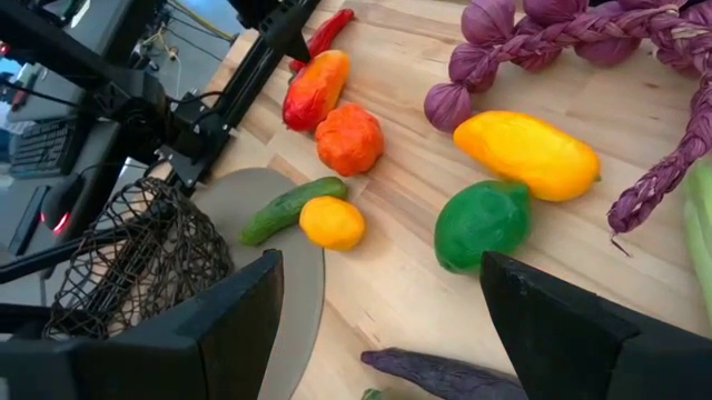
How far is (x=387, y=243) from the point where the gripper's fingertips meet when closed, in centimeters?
26.9

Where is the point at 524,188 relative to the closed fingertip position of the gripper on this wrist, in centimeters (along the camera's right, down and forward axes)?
(12.3, -3.0, 16.8)

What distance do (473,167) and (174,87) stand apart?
9.933ft

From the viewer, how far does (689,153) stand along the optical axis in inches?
8.35

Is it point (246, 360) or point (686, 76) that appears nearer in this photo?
point (246, 360)

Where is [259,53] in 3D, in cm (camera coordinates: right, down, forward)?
(-16.3, -26.4, 63.3)

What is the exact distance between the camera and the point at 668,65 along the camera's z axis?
0.288 meters

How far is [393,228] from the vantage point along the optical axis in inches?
14.92

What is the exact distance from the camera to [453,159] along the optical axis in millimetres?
367

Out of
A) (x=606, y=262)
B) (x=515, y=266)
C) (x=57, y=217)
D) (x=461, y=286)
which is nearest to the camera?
(x=515, y=266)

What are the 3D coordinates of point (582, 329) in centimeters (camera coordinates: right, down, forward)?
(4.3, 2.3, 6.6)

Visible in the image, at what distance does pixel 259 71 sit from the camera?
0.604 meters

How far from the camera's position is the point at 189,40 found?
9.647 feet

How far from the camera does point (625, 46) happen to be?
0.285m

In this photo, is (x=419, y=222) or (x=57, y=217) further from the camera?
(x=57, y=217)

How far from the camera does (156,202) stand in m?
0.603

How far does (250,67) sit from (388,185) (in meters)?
0.389

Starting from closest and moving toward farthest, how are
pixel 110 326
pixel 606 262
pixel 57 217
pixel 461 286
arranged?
pixel 606 262
pixel 461 286
pixel 110 326
pixel 57 217

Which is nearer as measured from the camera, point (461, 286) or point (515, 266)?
point (515, 266)

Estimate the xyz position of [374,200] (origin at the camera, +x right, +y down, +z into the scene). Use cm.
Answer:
(2.5, -0.3, 40.4)

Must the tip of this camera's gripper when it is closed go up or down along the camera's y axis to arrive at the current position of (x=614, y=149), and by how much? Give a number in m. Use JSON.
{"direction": "up", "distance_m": 0.062}

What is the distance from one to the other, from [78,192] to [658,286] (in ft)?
3.028

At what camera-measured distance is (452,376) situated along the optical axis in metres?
0.280

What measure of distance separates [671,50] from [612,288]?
0.177 metres

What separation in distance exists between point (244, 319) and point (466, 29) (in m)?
0.343

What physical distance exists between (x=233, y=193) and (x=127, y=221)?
7.48 inches

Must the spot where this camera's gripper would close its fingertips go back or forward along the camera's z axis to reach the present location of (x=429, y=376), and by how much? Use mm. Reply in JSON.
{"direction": "forward", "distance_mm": 180}
